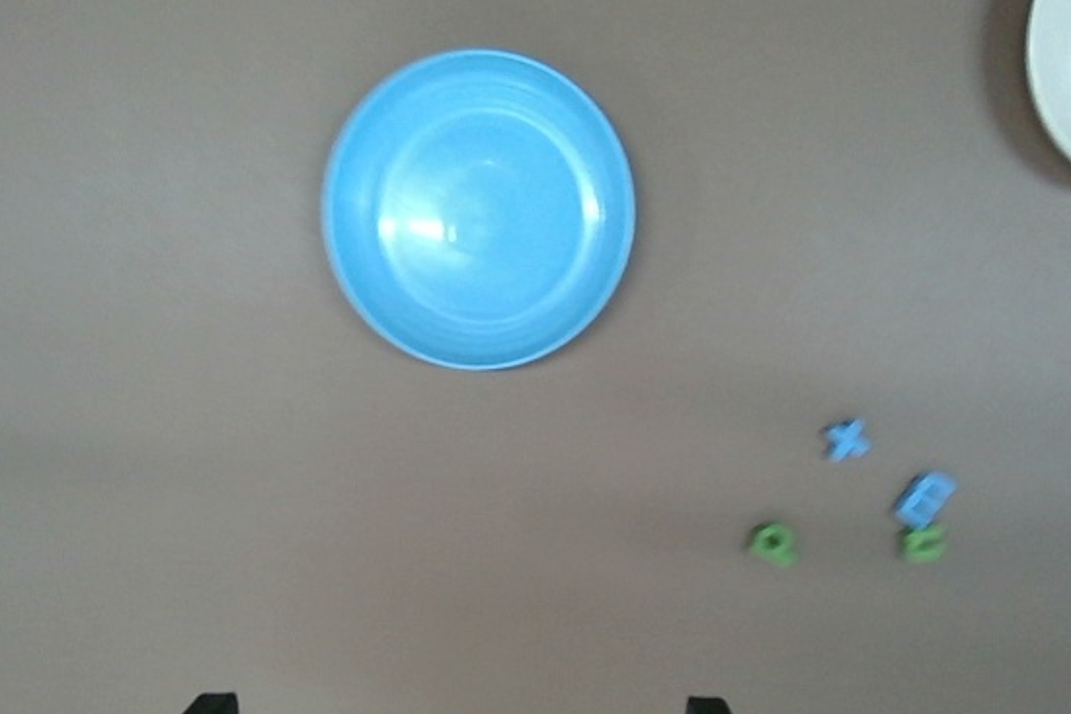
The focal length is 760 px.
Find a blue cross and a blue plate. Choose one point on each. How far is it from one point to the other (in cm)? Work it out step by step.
Blue cross: at (847, 443), depth: about 53.1 cm
Blue plate: at (478, 192), depth: about 50.4 cm
Gap across the image: about 30.8 cm
Depth gap = 53.1 - 50.4 = 2.7 cm
Distance = sqrt(gap across the image^2 + depth gap^2) = sqrt(30.8^2 + 2.7^2) = 30.9 cm
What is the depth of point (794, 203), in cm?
50.4
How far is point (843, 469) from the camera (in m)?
0.54
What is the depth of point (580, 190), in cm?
49.7
